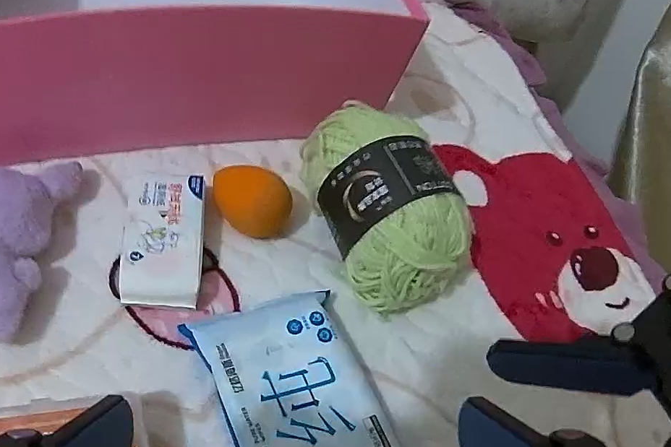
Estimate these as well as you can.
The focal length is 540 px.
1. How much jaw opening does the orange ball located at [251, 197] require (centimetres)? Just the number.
4.5
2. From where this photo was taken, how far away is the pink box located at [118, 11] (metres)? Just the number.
0.227
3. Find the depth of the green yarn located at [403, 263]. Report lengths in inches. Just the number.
10.9
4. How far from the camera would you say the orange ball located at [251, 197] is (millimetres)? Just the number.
301
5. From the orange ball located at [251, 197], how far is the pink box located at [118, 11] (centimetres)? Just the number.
12.6
